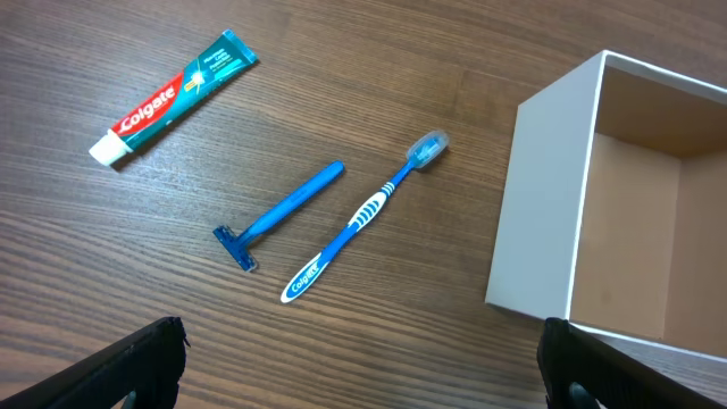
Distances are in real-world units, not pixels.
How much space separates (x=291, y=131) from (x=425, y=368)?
22.5cm

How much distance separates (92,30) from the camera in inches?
11.45

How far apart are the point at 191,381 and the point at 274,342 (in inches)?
2.57

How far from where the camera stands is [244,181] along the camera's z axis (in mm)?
296

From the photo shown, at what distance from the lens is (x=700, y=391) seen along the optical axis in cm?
34.2

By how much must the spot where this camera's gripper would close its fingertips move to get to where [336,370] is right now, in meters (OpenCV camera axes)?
(-0.021, 0.097, 0.195)

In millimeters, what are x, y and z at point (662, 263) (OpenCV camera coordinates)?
(286, 55, 348)

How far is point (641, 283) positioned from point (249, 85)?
39.7cm

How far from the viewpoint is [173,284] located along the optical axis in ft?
0.913

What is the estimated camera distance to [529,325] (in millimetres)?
321

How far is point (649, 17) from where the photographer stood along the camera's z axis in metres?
0.383

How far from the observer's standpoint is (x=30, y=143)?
0.897ft

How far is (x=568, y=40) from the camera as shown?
36.3 centimetres

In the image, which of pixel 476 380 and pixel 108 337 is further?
pixel 476 380

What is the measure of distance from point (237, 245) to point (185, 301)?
0.192 feet

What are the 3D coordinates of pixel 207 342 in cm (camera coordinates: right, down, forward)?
(-11.9, 10.4, 27.8)

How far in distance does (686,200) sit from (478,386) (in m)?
0.268

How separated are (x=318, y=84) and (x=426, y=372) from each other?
0.844 ft

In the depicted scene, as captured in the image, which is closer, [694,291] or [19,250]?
[19,250]

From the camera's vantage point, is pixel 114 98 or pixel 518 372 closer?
pixel 114 98

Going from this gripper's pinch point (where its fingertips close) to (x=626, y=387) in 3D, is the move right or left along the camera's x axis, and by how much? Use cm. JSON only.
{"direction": "right", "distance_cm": 4.7}

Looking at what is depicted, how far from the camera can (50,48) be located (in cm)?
28.4

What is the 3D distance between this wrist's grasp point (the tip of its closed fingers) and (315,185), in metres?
0.206

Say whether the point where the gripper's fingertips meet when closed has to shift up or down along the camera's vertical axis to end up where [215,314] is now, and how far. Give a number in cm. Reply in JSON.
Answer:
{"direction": "down", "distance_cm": 4.9}

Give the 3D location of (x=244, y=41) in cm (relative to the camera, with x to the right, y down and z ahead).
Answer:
(-10.1, -13.9, 31.0)
